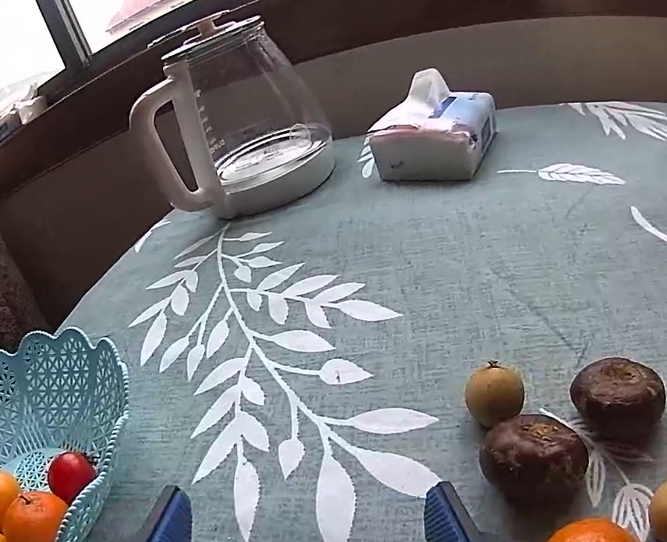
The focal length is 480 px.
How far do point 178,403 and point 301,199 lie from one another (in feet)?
0.881

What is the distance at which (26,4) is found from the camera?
0.756 m

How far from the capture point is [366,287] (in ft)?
1.014

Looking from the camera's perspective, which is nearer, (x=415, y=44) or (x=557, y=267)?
(x=557, y=267)

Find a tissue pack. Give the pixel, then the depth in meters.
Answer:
(434, 136), 0.402 meters

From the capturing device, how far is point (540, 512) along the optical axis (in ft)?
0.507

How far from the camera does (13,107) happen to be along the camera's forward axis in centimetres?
78.9

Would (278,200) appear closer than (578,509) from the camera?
No

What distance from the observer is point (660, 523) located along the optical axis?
0.122 metres

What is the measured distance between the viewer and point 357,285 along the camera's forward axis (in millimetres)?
313

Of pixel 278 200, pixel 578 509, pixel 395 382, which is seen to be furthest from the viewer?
pixel 278 200

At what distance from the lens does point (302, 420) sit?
229 mm

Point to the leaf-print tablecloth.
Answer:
(391, 292)

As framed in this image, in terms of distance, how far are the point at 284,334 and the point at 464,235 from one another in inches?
5.48

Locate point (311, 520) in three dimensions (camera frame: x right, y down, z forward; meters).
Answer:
(-0.008, 0.103, 0.180)

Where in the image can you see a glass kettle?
[243, 121]

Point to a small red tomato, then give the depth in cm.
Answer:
[71,473], 20.7 cm

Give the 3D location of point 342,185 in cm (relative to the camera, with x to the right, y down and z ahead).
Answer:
(1.0, -8.6, 47.7)

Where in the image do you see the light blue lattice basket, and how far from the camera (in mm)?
(1,402), 272 mm

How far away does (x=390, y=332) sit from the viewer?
268mm

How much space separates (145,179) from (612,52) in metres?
0.774

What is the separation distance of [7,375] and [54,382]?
4.3 cm
